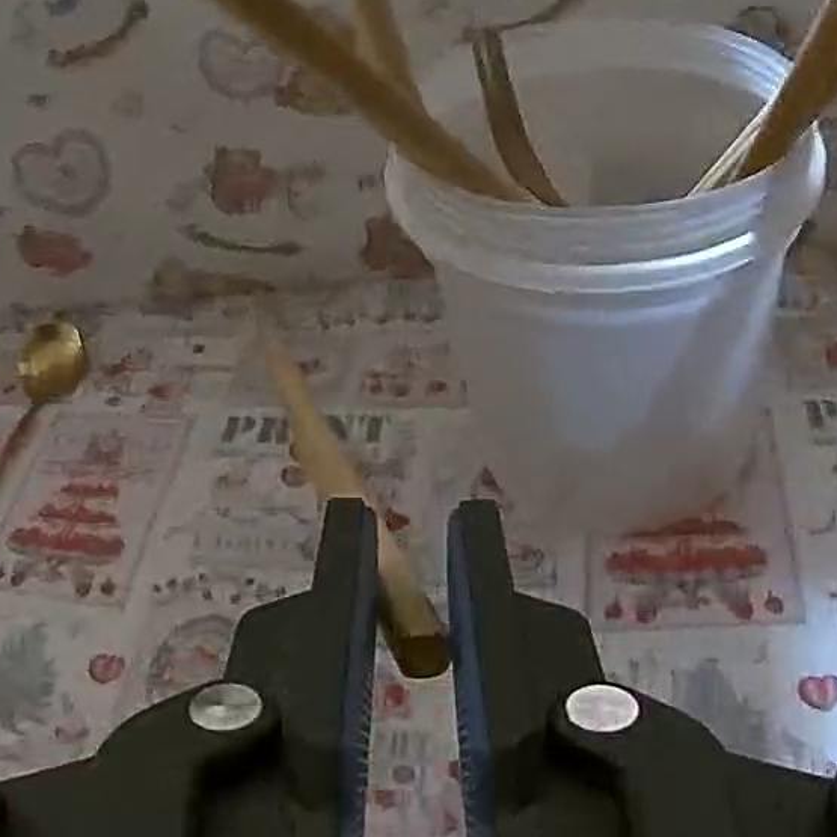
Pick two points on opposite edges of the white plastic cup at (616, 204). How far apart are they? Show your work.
True size ≈ 12.9 cm
Edges: (548, 26), (727, 490)
Size in the image = √((727 - 548)² + (490 - 26)²) = 497 px
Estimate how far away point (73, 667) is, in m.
0.220
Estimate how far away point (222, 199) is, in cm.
30.8
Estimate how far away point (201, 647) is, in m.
0.220
